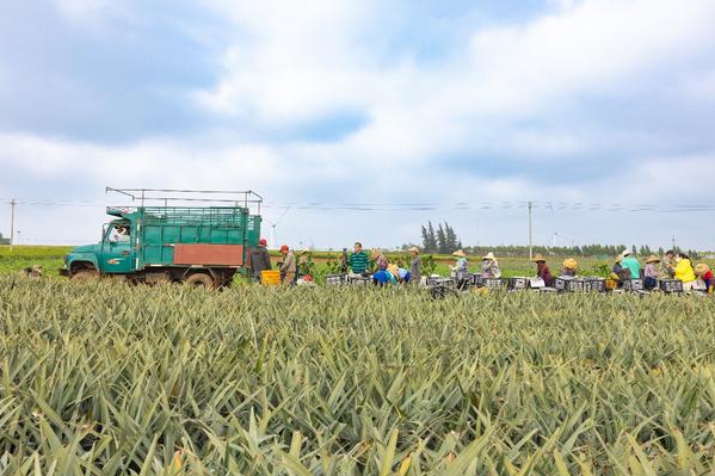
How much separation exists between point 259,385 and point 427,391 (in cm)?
91

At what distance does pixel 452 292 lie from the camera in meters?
9.45

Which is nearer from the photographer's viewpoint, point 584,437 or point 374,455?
point 374,455

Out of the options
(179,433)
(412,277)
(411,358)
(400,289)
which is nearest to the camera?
(179,433)

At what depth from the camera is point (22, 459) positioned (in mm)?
2264

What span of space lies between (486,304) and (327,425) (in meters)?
5.31

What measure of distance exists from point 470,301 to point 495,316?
177 cm

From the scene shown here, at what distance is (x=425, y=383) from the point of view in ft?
9.73

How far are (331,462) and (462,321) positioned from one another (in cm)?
428

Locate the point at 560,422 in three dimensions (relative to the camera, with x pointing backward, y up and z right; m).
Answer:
(-2.64, -0.77, 0.85)

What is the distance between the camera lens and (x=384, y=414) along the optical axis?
2644 mm

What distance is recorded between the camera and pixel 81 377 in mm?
3274

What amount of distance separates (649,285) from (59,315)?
14.3m

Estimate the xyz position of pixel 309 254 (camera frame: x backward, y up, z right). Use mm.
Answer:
(-26545, -705, -2013)

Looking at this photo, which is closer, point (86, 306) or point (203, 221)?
point (86, 306)

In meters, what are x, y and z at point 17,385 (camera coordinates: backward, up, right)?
(-3.16, -0.74, -1.71)

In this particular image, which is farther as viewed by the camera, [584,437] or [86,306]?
[86,306]

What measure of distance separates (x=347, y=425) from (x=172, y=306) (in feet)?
14.7

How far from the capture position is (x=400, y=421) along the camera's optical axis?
273 centimetres

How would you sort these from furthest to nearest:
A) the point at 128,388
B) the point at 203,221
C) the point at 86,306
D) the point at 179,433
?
the point at 203,221
the point at 86,306
the point at 128,388
the point at 179,433

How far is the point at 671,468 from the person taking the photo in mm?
1996

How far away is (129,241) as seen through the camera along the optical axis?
65.3 feet

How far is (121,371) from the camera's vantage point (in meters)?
3.48
